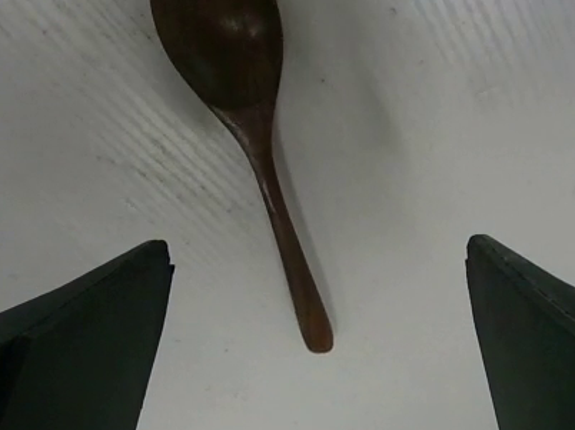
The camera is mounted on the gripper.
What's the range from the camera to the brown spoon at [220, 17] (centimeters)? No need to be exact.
14 centimeters
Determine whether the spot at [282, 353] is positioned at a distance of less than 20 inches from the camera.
yes
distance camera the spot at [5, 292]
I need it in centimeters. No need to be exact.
21 centimeters
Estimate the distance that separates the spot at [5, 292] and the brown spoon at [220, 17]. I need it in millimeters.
133 millimeters
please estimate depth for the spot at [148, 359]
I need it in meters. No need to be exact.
0.14 meters
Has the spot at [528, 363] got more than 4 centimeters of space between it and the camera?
yes
